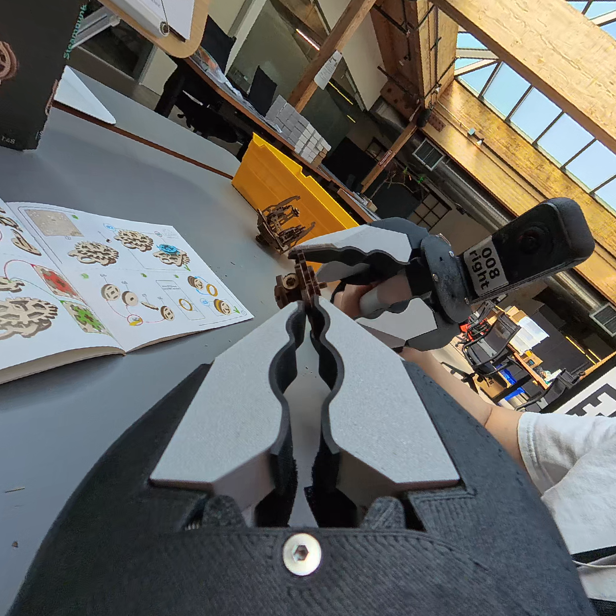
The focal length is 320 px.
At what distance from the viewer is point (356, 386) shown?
3.36 inches

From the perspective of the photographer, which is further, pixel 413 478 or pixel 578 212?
pixel 578 212

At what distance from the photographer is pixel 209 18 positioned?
2661 mm

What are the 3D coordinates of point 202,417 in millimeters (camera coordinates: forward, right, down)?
(77, -26, 27)

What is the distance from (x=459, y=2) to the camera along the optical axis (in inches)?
148.35

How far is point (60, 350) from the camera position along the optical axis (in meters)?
0.162

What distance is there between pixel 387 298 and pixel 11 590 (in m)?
0.246

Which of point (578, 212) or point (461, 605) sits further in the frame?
point (578, 212)

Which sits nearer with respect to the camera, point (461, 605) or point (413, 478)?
point (461, 605)

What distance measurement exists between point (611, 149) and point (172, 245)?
16.244 ft

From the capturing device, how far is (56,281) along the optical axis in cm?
19.8

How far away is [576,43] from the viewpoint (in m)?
3.436

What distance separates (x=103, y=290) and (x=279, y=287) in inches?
5.91

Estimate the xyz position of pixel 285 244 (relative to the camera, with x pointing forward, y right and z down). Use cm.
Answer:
(55.8, -3.7, -10.4)

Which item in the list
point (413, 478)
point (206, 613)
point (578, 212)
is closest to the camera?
point (206, 613)

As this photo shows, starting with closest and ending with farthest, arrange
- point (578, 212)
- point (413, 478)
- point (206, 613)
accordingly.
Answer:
point (206, 613) → point (413, 478) → point (578, 212)

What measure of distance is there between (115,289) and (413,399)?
0.231m

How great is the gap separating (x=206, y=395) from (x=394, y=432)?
4.8 cm

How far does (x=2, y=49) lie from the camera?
0.238 metres

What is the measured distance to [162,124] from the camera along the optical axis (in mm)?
648

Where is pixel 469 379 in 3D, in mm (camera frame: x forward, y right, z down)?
(3851, 1984, 891)

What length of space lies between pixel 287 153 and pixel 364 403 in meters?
3.510

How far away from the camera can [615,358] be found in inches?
28.59
